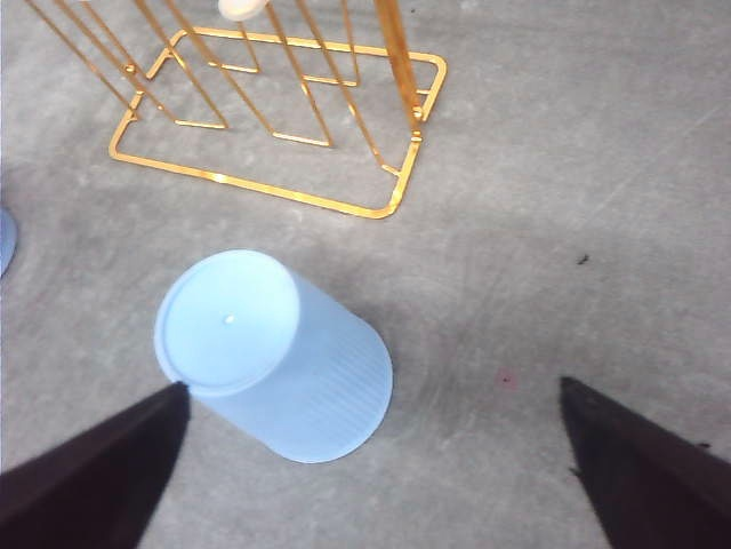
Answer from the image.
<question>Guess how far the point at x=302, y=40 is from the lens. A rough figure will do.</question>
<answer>It's roughly 39 centimetres from the lens.</answer>
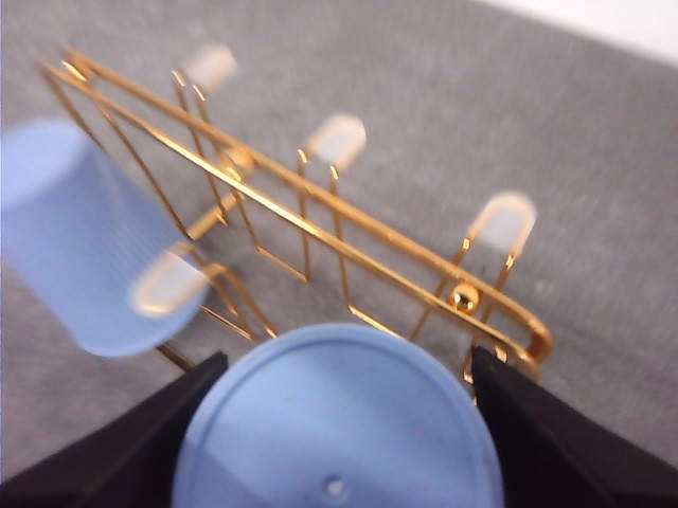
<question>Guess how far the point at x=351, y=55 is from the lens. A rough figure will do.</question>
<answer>It's roughly 46 centimetres from the lens.</answer>
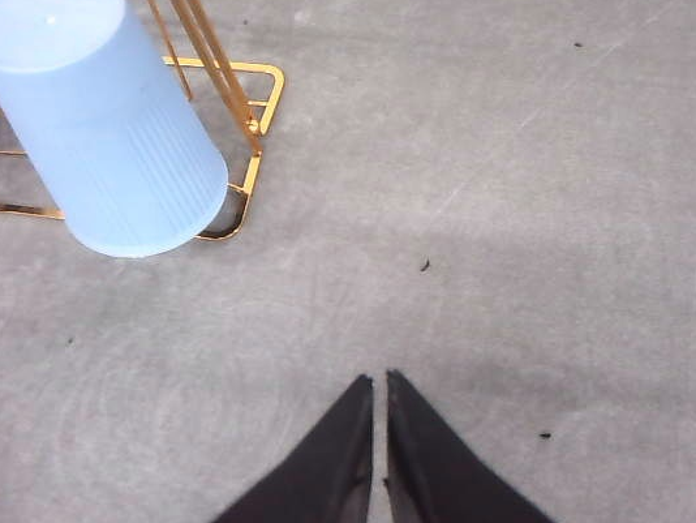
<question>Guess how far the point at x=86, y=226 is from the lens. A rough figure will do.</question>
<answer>It's roughly 28 centimetres from the lens.</answer>
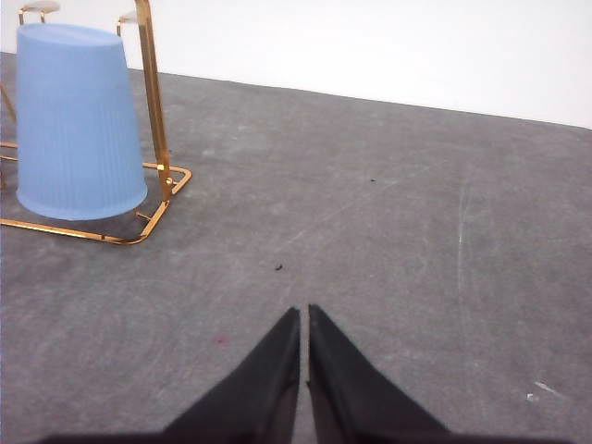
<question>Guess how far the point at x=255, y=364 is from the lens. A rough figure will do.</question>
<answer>It's roughly 9 centimetres from the lens.</answer>
